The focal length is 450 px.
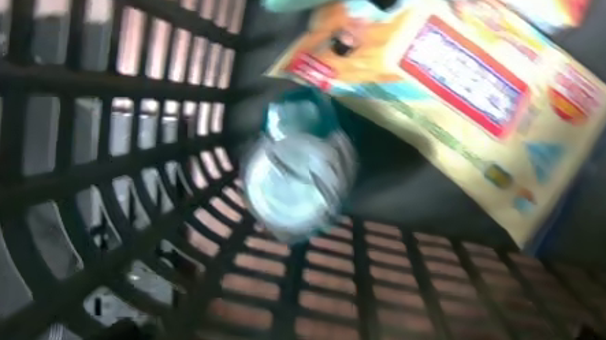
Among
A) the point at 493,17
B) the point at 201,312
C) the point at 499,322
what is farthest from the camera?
the point at 493,17

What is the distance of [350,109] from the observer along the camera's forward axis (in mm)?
310

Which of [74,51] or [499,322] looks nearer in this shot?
[74,51]

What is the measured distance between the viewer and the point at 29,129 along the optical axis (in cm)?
14.2

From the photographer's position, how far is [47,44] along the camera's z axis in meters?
0.144

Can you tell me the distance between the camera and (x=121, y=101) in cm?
18.9

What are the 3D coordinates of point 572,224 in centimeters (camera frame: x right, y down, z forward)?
(20.0, 4.0, 30.7)

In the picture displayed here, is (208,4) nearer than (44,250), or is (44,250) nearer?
(44,250)

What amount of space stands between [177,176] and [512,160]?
203 mm

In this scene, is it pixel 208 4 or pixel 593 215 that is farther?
pixel 593 215

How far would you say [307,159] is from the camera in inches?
5.82

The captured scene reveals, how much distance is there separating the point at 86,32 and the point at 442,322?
0.617 feet

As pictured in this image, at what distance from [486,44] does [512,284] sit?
0.153 metres

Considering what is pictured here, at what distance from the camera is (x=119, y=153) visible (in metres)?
0.193

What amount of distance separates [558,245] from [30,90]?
1.075ft

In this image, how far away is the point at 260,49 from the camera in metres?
0.314

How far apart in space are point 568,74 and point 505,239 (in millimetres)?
122

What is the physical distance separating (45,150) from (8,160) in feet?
0.050

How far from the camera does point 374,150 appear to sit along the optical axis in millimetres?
319

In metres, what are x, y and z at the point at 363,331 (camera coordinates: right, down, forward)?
(0.026, 0.068, 0.184)

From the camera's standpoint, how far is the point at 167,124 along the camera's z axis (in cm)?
23.2

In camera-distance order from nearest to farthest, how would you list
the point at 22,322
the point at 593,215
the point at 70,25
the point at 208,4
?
the point at 22,322
the point at 70,25
the point at 208,4
the point at 593,215

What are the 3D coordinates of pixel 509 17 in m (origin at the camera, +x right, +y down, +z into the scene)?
(0.134, -0.099, 0.277)
